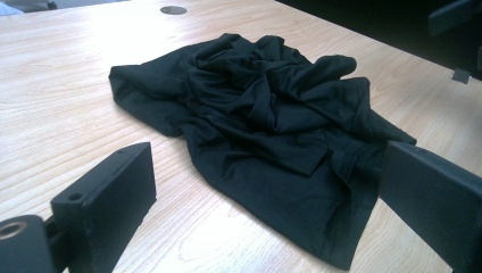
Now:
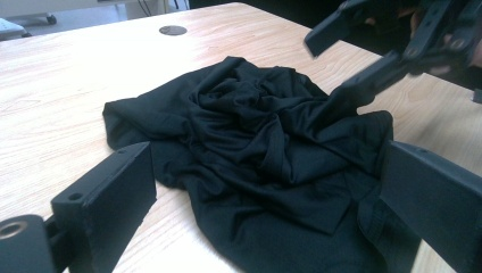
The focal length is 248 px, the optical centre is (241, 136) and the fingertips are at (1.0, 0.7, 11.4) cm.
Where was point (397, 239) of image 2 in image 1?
[365, 179]
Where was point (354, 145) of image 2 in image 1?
[334, 106]
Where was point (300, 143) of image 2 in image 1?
[286, 102]
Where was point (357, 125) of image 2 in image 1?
[337, 87]
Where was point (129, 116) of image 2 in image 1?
[133, 79]
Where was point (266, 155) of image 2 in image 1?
[253, 107]
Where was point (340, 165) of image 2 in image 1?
[321, 122]
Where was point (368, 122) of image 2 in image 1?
[348, 85]
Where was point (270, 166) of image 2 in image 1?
[256, 115]
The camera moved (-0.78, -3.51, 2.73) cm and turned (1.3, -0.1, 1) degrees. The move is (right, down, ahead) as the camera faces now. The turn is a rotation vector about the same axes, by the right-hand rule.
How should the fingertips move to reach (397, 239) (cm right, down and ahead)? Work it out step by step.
In image 1: (365, 179)
Lens distortion: small
Without the rotation = (365, 179) rotated by (-1.3, 0.1, -1) degrees = (367, 183)
Parallax in y = 183 − 239 = -56 px
Pixels from centre = 183 − 136 = 47 px
Depth = (focal length × move down − pixels from centre × move ahead) / parallax = (248 × (-3.51) − 47 × 2.73) / (-56) = (-870.48 − 128.31) / (-56) = -998.79 / (-56) = 17.8 cm
Right of the camera ≈ 11.4 cm
Down from the camera ≈ 7.5 cm
From the fingertips = (right, down, depth) − fingertips = (11.4, 7.5, 17.8) − (1.0, 0.7, 11.4) = (10.4, 6.8, 6.4) cm
Between the fingers? no
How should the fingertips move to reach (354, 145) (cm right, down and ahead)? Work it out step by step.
In image 1: (334, 106)
Lens distortion: small
Without the rotation = (334, 106) rotated by (-1.3, 0.1, -1) degrees = (334, 110)
Parallax in y = 110 − 145 = -35 px
Pixels from centre = 110 − 136 = -26 px
Depth = (focal length × move down − pixels from centre × move ahead) / parallax = (248 × (-3.51) − (-26) × 2.73) / (-35) = (-870.48 − (-70.98)) / (-35) = -799.5 / (-35) = 22.8 cm
Right of the camera = (x − centre x) × depth / focal length = (354 − 241) × 22.8 / 248 = 10.4 cm
Down from the camera = (y − centre y) × depth / focal length = (145 − 136) × 22.8 / 248 = 0.8 cm
From the fingertips = (right, down, depth) − fingertips = (10.4, 0.8, 22.8) − (1.0, 0.7, 11.4) = (9.4, 0.1, 11.4) cm
Between the fingers? no
